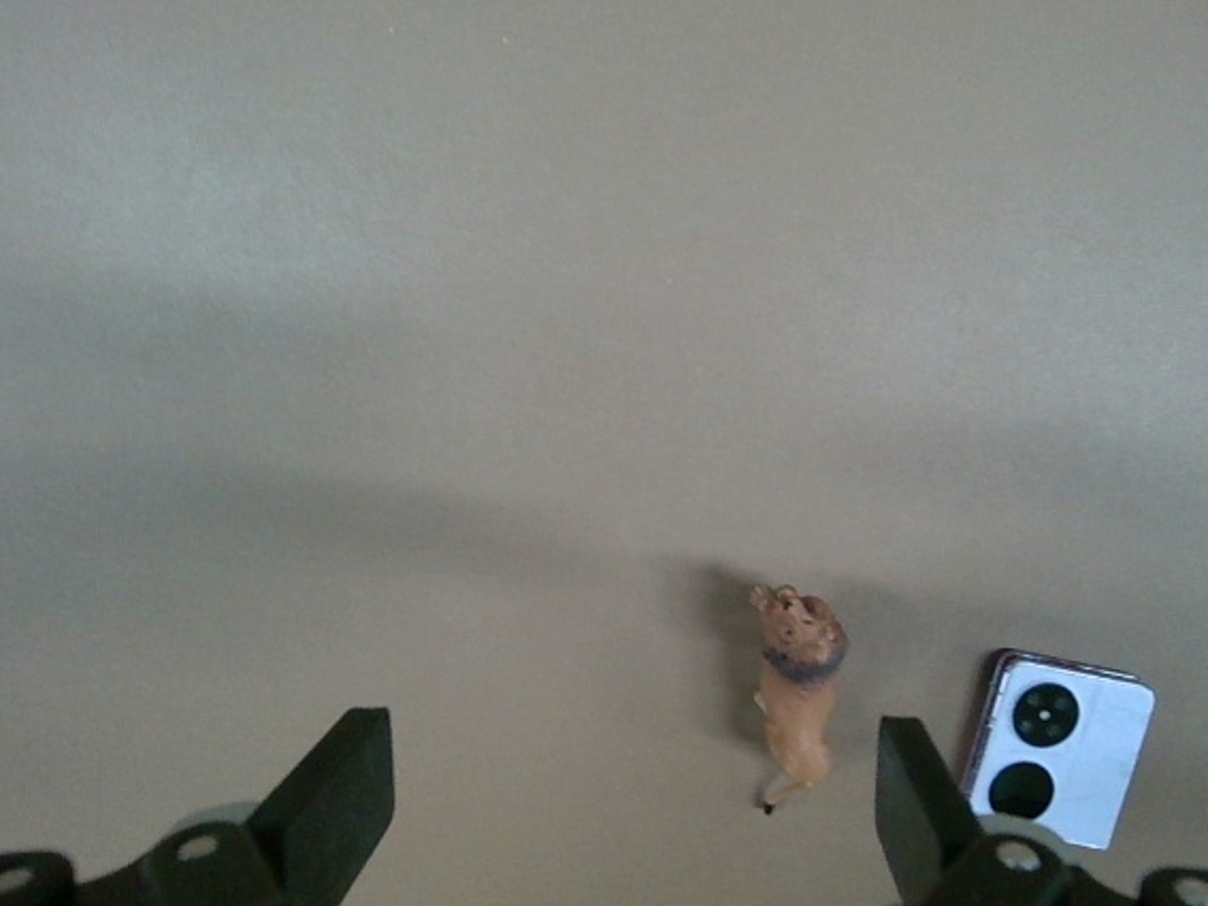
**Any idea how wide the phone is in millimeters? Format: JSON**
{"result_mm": 77}

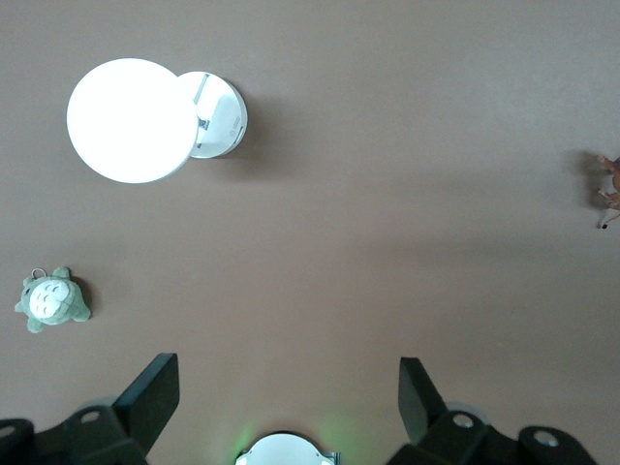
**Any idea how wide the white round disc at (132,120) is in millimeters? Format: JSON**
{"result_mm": 117}

